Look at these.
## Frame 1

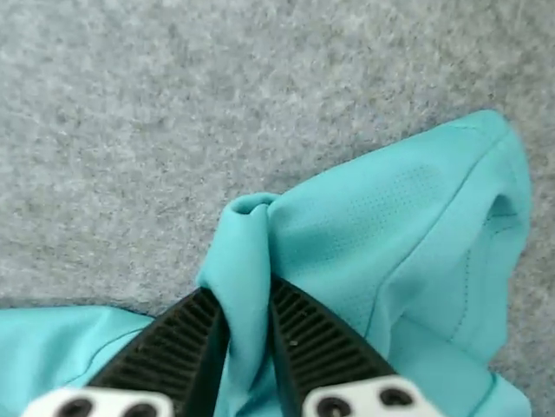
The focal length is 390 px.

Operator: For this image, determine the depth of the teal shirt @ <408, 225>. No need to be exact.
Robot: 12 cm
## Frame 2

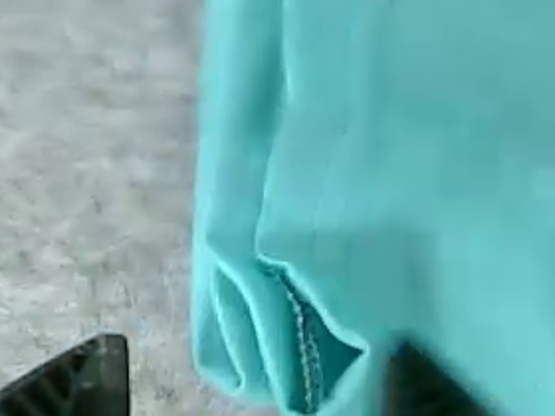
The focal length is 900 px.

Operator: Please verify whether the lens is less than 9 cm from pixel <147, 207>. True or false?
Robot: false
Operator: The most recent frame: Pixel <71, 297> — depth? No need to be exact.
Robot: 17 cm
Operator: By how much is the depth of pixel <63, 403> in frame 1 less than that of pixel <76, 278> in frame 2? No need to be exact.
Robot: 9 cm
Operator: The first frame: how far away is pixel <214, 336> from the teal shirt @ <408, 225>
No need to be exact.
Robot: 6 cm
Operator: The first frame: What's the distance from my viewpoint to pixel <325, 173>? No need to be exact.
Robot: 13 cm
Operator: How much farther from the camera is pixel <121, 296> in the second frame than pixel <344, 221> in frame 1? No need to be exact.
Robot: 5 cm
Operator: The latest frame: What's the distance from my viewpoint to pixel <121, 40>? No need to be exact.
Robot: 15 cm
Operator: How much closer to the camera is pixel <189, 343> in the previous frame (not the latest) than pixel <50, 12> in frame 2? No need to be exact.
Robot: 5 cm
